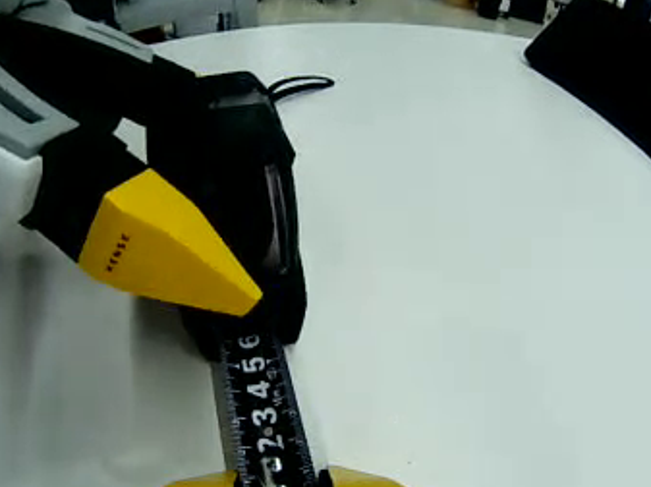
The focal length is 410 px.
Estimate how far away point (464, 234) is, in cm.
19.0
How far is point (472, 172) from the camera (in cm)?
22.4
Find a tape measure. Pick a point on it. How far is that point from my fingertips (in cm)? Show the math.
Where the fingertips would meet: at (281, 467), depth ≈ 12.5 cm
Tape measure: at (263, 428), depth ≈ 11.7 cm
Ahead = object depth − fingertip depth = 11.7 − 12.5 = -0.8 cm
Right of the fingertips ≈ -0.6 cm
Down from the fingertips ≈ -1.7 cm
Distance = √(ahead² + right² + down²) = √((-0.8)² + (-0.6)² + (-1.7)²) = 2.0 cm
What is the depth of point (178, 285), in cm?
10.9
